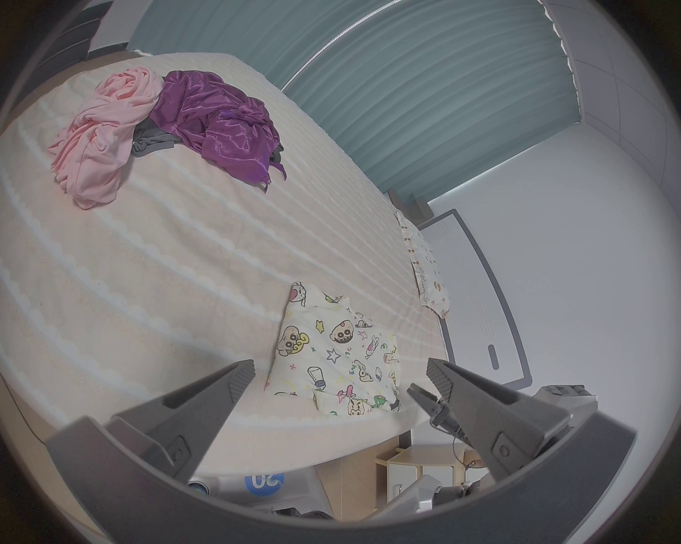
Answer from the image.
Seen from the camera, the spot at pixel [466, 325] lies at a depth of 102.1 cm.
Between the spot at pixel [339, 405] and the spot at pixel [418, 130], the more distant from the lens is the spot at pixel [418, 130].
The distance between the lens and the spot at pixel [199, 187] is 25.2 cm.
